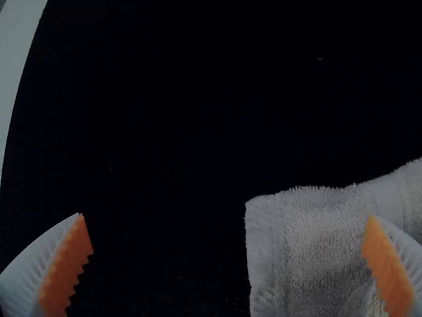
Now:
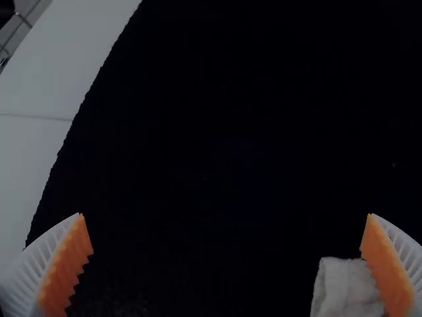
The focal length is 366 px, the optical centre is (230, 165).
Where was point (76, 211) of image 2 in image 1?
[21, 249]
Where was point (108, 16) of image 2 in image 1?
[14, 58]
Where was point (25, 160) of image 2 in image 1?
out of view
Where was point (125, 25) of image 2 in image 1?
[27, 57]
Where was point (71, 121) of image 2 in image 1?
[2, 167]
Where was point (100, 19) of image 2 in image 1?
[9, 64]
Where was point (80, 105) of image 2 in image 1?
[5, 149]
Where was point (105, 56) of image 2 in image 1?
[16, 94]
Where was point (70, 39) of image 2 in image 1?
out of view
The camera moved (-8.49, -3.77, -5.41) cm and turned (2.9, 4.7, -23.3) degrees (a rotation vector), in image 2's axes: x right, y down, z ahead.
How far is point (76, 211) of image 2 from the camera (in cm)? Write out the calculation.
Same point in image 1: (21, 249)
Lens distortion: too large to triangulate
Estimated depth ≈ 29.9 cm
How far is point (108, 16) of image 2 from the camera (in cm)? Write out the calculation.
Same point in image 1: (14, 58)
Lens distortion: too large to triangulate
Estimated depth ≈ 44.3 cm
